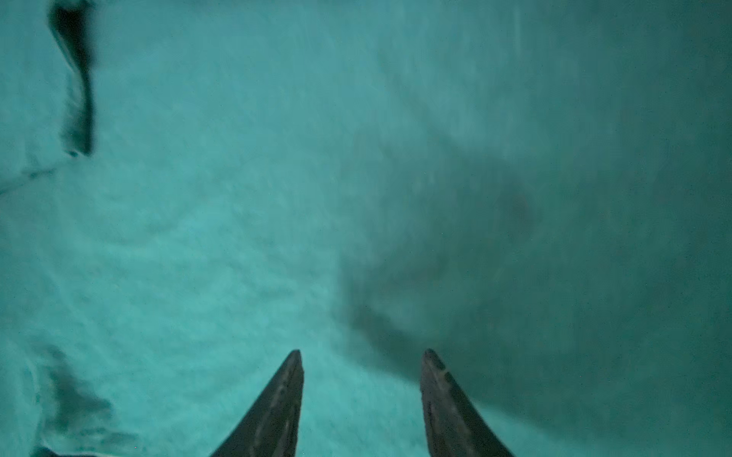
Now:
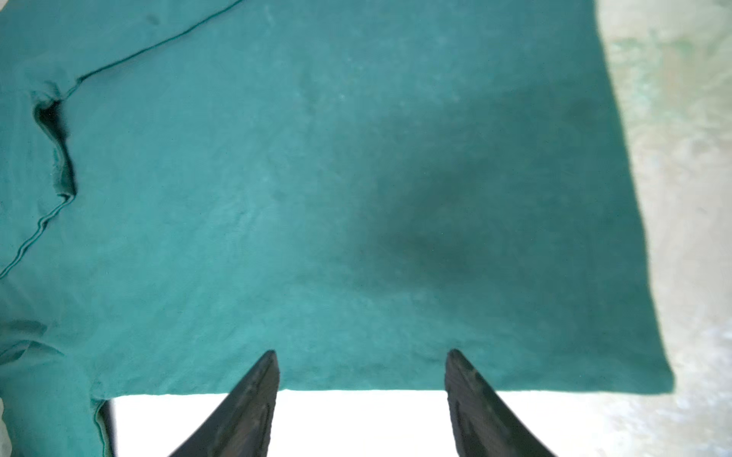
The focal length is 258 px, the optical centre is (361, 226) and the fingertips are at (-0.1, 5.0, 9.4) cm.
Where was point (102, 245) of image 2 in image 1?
[117, 245]
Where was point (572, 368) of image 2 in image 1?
out of view
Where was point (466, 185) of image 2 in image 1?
out of view
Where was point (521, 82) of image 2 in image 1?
out of view
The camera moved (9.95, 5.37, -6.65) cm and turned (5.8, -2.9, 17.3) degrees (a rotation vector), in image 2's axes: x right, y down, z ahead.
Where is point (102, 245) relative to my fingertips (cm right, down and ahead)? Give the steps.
In image 1: (117, 245)
Lens distortion: small
With the camera's turn undone = (117, 245) rotated by (-5.8, 2.9, -17.3) degrees = (154, 339)
Parallax in y = 339 - 245 = 94 px
Pixels from centre = 339 - 226 = 113 px
Depth = (focal length * move down - pixels from centre * move ahead) / parallax = (258 * 5.37 - 113 * (-6.65)) / 94 = (1385.46 - (-751.45)) / 94 = 2136.91 / 94 = 22.7 cm
Right of the camera: about -23.0 cm
Down from the camera: about 1.6 cm
Offset = (right, down, depth) - fingertips = (-23.0, 1.6, 22.7) - (-0.1, 5.0, 9.4) = (-22.9, -3.4, 13.3) cm
Is that point where the fingertips would close? no
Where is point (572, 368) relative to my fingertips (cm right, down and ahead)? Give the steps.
In image 1: out of view, so can't triangulate
Depth by eye: about 12.3 cm
Right of the camera: about 10.1 cm
Down from the camera: about 6.4 cm
Offset = (right, down, depth) - fingertips = (10.1, 6.4, 12.3) - (-0.1, 5.0, 9.4) = (10.2, 1.4, 2.9) cm
Is that point where the fingertips would close? no
